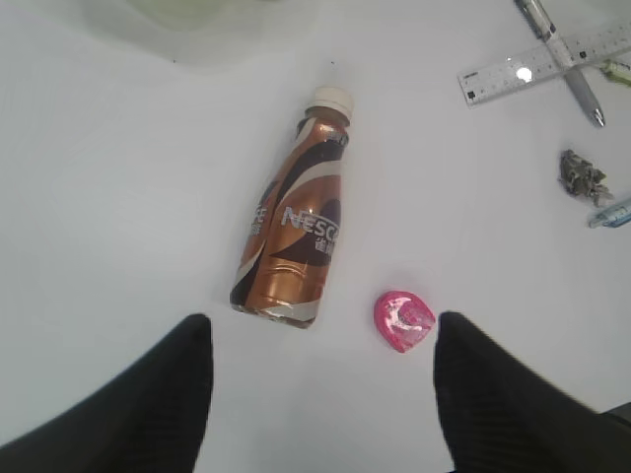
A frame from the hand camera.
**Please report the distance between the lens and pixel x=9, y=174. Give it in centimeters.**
roughly 33.1 cm

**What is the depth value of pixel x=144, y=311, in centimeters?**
roughly 33.2 cm

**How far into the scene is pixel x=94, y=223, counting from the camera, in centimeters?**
roughly 33.5 cm

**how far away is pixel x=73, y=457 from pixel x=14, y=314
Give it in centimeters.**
roughly 30.6 cm

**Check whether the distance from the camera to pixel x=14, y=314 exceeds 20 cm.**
yep

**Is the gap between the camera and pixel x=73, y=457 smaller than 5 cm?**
nope

